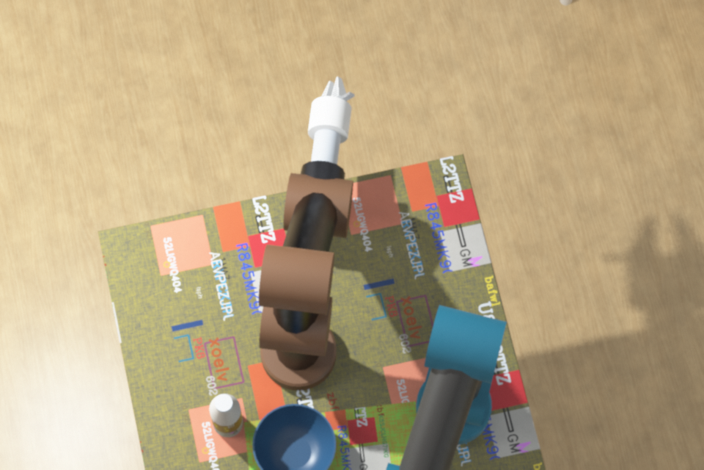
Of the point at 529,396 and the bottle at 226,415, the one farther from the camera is the point at 529,396.
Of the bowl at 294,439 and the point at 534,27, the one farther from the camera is the point at 534,27.
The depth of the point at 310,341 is 12 ft.
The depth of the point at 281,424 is 12 ft.
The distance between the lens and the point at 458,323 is 11 ft.
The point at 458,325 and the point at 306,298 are 1 ft apart.
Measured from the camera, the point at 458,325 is 11 ft away.
